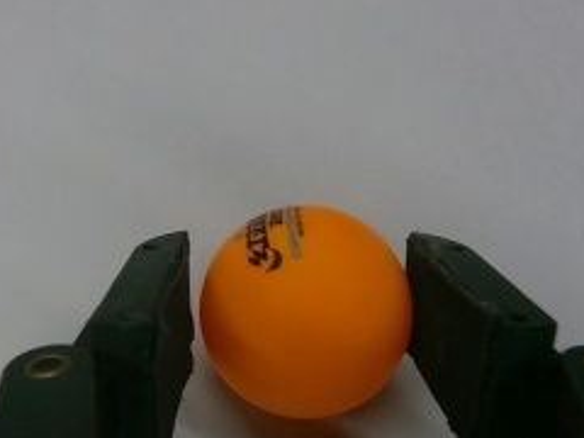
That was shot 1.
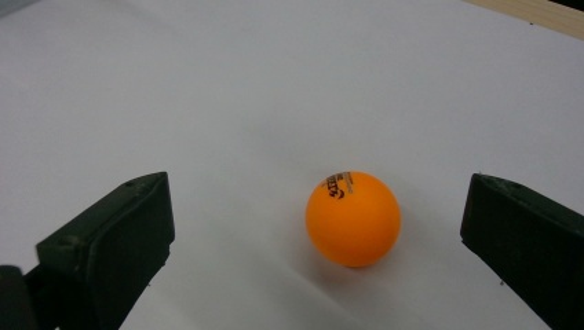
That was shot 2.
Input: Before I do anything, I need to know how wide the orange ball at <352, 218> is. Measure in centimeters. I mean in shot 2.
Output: 3.8 cm or so.
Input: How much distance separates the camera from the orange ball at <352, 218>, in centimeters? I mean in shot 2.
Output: I'd estimate 11.2 cm.
